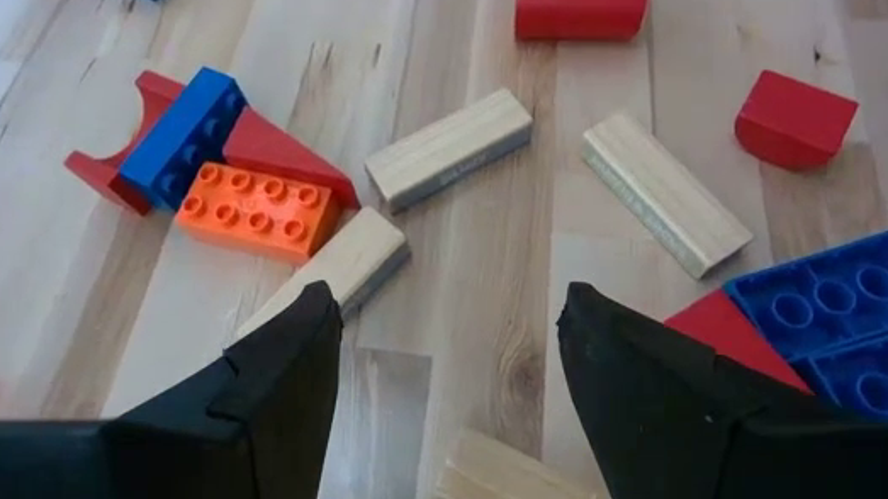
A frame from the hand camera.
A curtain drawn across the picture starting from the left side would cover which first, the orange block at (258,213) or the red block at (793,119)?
The orange block.
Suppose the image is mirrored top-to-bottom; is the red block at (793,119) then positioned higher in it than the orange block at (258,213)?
No.
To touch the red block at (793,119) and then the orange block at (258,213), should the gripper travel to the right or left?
Left.
